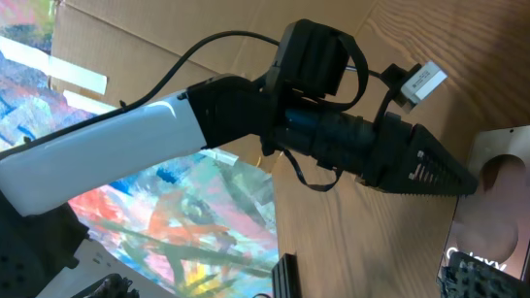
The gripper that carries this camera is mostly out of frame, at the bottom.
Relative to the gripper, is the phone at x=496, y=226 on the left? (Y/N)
N.
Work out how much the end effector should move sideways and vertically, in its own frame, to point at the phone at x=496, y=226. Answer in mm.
194 mm right, 86 mm down.
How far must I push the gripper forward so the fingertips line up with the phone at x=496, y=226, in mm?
160 mm.
